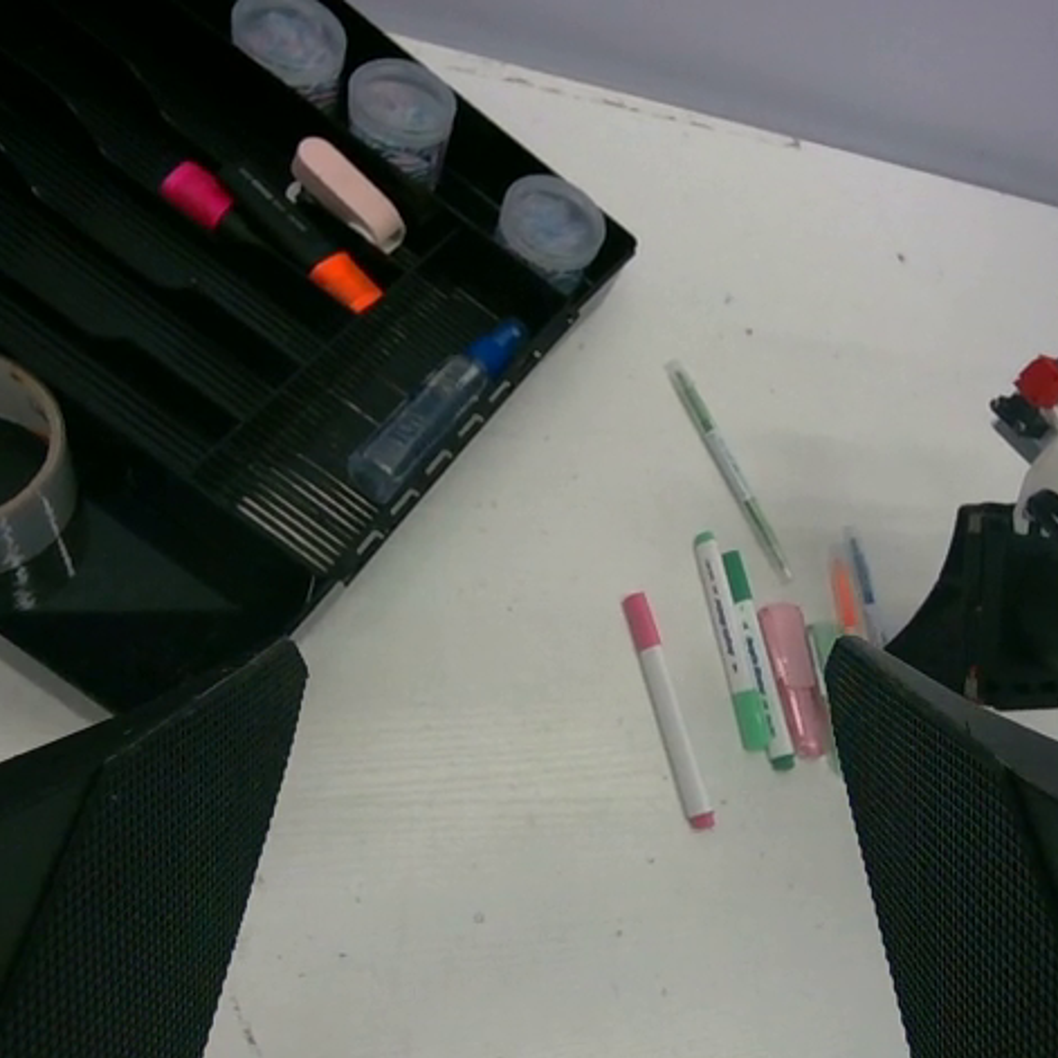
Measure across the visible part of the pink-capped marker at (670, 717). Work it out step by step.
Physical size ≈ 12.2 cm
Opposite edges: (633, 596), (705, 830)
Size in pixels = √((705 - 633)² + (830 - 596)²) = 245 px
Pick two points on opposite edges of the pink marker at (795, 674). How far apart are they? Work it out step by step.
Physical size ≈ 8.3 cm
Opposite edges: (777, 604), (816, 754)
Size in pixels = √((816 - 777)² + (754 - 604)²) = 155 px
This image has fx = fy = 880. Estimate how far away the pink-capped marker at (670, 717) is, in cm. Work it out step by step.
Depth = focal length · physical size / size in pixels = 880 · 12.2 / 245 = 43.8 cm
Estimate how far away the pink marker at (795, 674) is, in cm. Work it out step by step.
Depth = focal length · physical size / size in pixels = 880 · 8.3 / 155 = 47.1 cm
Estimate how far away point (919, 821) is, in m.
0.109
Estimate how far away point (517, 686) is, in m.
0.424
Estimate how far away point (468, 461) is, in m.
0.464
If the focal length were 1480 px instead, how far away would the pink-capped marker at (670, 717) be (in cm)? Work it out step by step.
Depth = focal length · physical size / size in pixels = 1480 · 12.2 / 245 = 73.7 cm
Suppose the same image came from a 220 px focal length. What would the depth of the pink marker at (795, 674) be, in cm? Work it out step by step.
Depth = focal length · physical size / size in pixels = 220 · 8.3 / 155 = 11.8 cm
